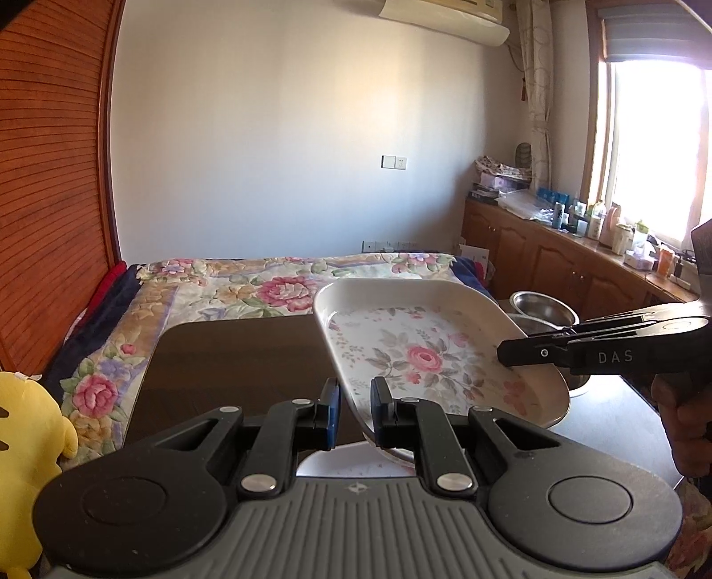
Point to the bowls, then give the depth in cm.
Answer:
[543, 307], 52.6 cm

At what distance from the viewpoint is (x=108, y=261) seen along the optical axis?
3.139 ft

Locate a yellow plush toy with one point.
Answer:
(27, 446)

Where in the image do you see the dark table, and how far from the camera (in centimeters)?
(245, 356), 40.5 centimeters

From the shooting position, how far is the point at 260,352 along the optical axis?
41.7cm

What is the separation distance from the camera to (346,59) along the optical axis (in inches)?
63.41

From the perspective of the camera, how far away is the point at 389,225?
220.0 cm

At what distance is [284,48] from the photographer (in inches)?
58.78

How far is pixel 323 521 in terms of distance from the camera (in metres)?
0.050

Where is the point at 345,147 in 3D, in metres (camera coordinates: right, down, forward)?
(-0.087, -1.015, 1.893)

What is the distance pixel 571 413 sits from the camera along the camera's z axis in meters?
0.337

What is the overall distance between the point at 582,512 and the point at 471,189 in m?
2.453

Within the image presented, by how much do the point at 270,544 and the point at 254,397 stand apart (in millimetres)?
322

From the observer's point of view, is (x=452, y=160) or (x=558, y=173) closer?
(x=558, y=173)

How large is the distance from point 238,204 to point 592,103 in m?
2.291

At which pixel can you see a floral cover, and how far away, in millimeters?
[276,285], 1200 millimeters

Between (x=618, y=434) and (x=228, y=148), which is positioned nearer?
(x=618, y=434)

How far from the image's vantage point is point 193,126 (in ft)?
5.213

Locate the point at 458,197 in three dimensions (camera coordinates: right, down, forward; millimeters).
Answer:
(709, -801, 2206)

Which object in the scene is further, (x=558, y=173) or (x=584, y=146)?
(x=558, y=173)

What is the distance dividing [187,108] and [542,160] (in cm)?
224.5

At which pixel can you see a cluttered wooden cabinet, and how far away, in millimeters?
[556, 258], 1459 millimeters
